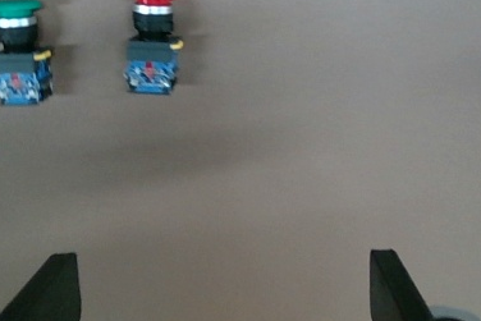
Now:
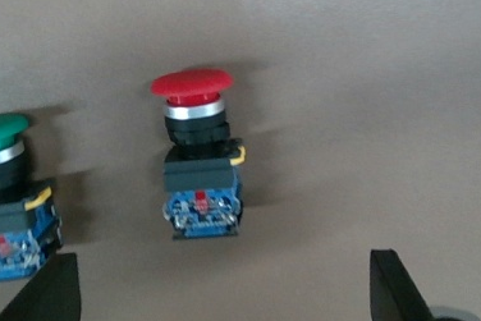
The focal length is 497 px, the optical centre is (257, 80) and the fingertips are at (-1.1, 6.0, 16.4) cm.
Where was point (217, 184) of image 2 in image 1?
[160, 59]
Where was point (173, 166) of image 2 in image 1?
[134, 44]
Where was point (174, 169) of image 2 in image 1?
[134, 45]
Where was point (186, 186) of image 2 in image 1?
[140, 57]
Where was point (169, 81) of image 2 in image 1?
out of view
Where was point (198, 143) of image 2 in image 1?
[152, 31]
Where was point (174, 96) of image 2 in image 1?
out of view
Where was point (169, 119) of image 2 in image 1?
[135, 13]
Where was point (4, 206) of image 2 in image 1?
[20, 55]
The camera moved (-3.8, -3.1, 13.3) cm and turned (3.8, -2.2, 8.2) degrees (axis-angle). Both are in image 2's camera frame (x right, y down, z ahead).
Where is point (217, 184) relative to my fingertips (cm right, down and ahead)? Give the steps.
In image 1: (160, 59)
Lens distortion: small
Corrected for the turn = (160, 59) rotated by (-3.8, 2.2, -8.2) degrees = (180, 105)
Disparity in y = 105 - 184 = -79 px
Pixels from centre = 105 - 80 = 25 px
Depth = (focal length · move down - pixels from centre · move ahead) / disparity = (497 · (-3.1) - 25 · 13.3) / (-79) = (-1540.7 - 332.5) / (-79) = -1873.2 / (-79) = 23.7 cm
Right of the camera = (x - centre x) · depth / focal length = (217 - 257) · 23.7 / 497 = -1.9 cm
Down from the camera = (y - centre y) · depth / focal length = (184 - 80) · 23.7 / 497 = 5.0 cm
From the fingertips = (right, down, depth) - fingertips = (-1.9, 5.0, 23.7) - (-1.1, 6.0, 16.4) = (-0.8, -1.0, 7.3) cm
Between the fingers? no
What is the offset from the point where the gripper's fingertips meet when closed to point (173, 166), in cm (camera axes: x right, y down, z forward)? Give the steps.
In image 1: (134, 44)
Lens distortion: small
Corrected for the turn = (134, 44) rotated by (-3.8, 2.2, -8.2) degrees = (153, 93)
Disparity in y = 93 - 166 = -73 px
Pixels from centre = 93 - 80 = 13 px
Depth = (focal length · move down - pixels from centre · move ahead) / disparity = (497 · (-3.1) - 13 · 13.3) / (-73) = (-1540.7 - 172.9) / (-73) = -1713.6 / (-73) = 23.5 cm
Right of the camera = (x - centre x) · depth / focal length = (173 - 257) · 23.5 / 497 = -4.0 cm
Down from the camera = (y - centre y) · depth / focal length = (166 - 80) · 23.5 / 497 = 4.1 cm
From the fingertips = (right, down, depth) - fingertips = (-4.0, 4.1, 23.5) - (-1.1, 6.0, 16.4) = (-2.9, -1.9, 7.1) cm
Between the fingers? no
